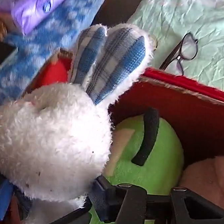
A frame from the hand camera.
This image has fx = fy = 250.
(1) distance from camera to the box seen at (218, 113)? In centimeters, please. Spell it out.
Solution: seventeen centimetres
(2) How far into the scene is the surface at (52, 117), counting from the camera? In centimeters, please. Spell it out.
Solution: twelve centimetres
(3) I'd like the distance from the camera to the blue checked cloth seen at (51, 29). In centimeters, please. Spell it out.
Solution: forty-six centimetres
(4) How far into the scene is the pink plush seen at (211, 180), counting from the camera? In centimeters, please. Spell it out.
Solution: seventeen centimetres
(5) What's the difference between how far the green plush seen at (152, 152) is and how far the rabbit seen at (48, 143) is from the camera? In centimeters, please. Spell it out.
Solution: seven centimetres
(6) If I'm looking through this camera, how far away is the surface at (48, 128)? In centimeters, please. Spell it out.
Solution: eleven centimetres
